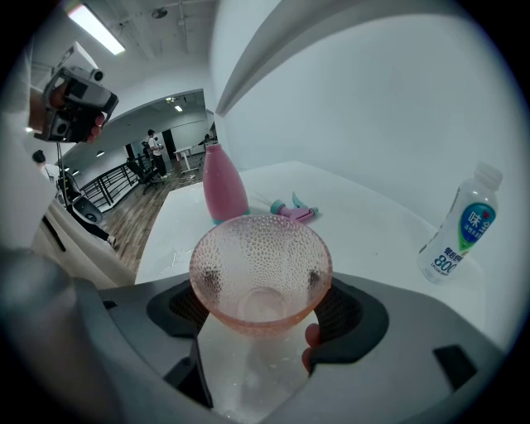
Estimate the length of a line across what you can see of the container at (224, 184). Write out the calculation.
True size ≈ 6.9 cm
Edges: (203, 186), (239, 176)
Apparent size = √((239 - 203)² + (186 - 176)²) = 37 px
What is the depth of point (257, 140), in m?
1.147
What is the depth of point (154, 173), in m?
2.908
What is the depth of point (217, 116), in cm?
250.6
